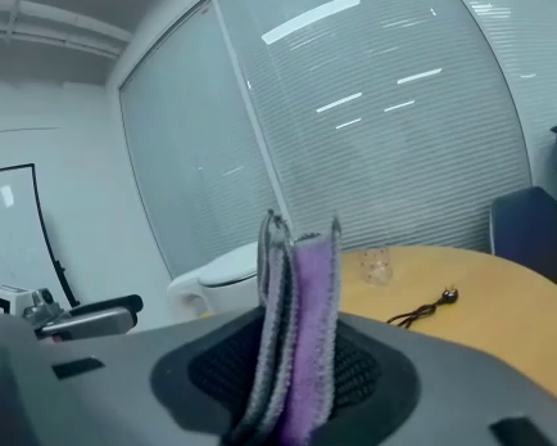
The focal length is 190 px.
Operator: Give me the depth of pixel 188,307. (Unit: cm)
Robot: Around 24.2 cm
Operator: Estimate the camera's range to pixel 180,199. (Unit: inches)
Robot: Around 43.6 in
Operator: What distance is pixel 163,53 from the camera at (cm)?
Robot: Around 89.8 cm
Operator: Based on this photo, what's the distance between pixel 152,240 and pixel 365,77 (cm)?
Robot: Around 161.0 cm
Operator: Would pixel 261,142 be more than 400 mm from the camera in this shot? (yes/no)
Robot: Yes
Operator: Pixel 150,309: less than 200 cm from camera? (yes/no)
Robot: Yes
